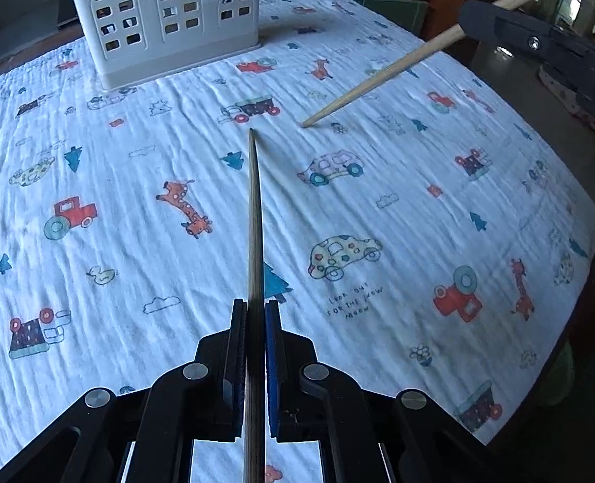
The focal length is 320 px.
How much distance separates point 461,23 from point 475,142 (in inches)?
8.18

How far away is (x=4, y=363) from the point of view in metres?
0.12

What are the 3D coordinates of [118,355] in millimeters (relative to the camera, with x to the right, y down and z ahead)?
(-97, 66, 148)

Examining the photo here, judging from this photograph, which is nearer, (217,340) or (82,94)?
(217,340)

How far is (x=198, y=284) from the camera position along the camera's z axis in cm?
17.6

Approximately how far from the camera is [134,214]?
193mm

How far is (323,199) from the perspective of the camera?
21.6 centimetres

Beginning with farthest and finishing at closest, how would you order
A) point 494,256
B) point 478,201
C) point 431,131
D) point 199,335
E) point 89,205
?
1. point 431,131
2. point 478,201
3. point 494,256
4. point 89,205
5. point 199,335

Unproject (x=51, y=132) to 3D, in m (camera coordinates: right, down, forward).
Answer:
(-0.235, -0.105, 0.224)

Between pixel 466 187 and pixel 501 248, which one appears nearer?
pixel 501 248

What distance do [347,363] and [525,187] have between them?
0.856 feet

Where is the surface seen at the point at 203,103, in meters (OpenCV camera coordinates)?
(-0.082, -0.123, 0.254)

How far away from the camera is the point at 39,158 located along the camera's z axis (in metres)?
0.21

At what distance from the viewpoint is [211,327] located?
0.17 meters

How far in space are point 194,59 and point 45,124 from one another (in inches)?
6.89

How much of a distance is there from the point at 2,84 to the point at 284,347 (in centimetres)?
53.6

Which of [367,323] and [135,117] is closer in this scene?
[367,323]

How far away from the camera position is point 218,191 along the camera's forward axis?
0.21 m

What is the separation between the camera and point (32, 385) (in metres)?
0.12

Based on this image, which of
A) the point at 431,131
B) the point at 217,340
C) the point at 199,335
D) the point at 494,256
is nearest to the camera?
the point at 217,340

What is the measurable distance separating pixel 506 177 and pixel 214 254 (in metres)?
0.28

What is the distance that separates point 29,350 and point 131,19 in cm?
29.0

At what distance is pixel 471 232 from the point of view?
221 millimetres
